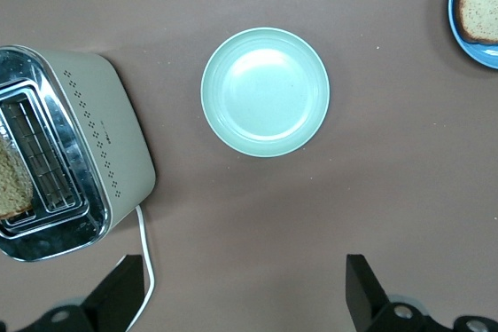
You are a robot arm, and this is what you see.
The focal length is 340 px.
**Hey, if I nudge the gripper 40cm forward, are the fingertips going to end up past the toaster?**
yes

**Which lateral side of the fingertips, as seen in the photo, is the toaster on?**
left

**Judging by the photo, is the mint-green plate located at (266, 87) more to the left or more to the right than the toaster?**
right

